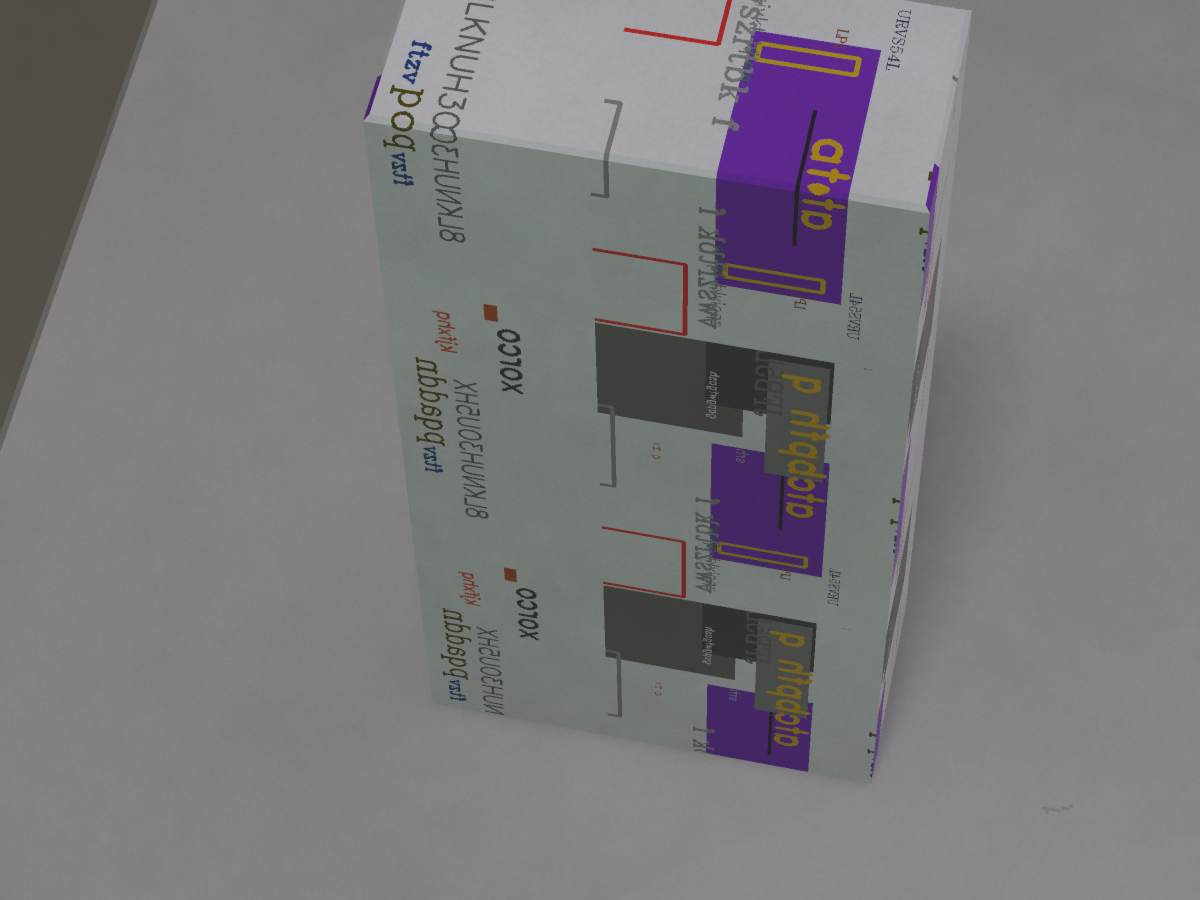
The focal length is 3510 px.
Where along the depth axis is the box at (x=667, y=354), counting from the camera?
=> about 54.2cm
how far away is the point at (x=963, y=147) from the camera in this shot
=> about 72.5cm
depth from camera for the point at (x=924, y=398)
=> about 58.7cm
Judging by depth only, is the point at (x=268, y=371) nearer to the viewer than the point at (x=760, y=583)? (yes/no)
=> no
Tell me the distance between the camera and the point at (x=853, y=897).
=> about 63.3cm
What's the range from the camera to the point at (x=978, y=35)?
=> about 74.1cm
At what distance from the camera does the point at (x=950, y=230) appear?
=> about 71.4cm
